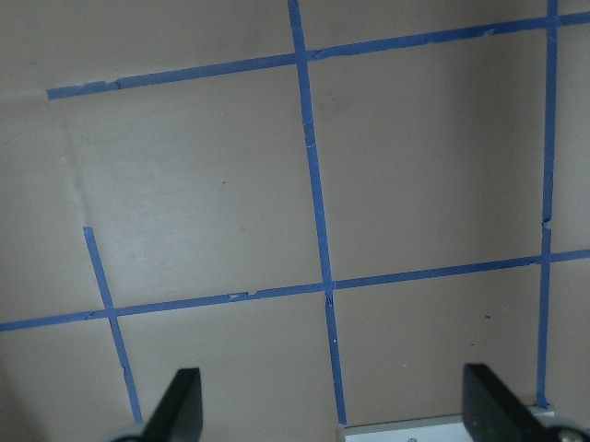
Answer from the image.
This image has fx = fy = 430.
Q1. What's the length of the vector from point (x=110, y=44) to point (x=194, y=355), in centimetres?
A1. 34.3 centimetres

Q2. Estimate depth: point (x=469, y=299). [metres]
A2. 0.480 metres

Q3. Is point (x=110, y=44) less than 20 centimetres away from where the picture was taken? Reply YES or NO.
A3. NO

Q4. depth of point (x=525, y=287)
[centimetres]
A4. 47.6 centimetres

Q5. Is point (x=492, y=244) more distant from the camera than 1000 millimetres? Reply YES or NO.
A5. NO

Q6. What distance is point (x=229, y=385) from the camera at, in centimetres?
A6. 51.2 centimetres

